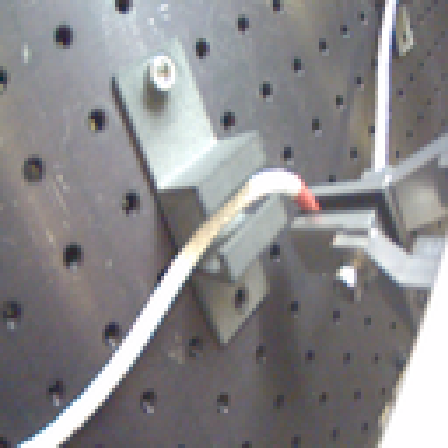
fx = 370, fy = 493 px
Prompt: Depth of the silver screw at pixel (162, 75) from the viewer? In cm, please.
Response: Maybe 12.4 centimetres.

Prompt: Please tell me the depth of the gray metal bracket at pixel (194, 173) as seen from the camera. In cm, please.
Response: Estimated at 11.9 centimetres.

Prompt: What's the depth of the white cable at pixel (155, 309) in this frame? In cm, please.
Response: Maybe 11.9 centimetres.

